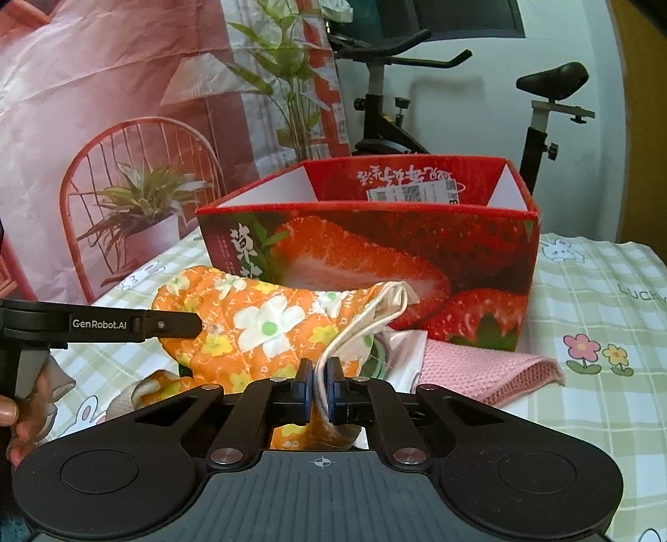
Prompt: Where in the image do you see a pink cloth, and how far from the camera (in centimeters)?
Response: 483,370, 18.9 centimetres

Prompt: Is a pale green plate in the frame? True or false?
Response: False

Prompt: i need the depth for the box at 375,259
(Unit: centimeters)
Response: 22.8 centimetres

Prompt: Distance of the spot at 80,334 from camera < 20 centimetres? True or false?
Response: True

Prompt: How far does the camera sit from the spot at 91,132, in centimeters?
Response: 45.9 centimetres

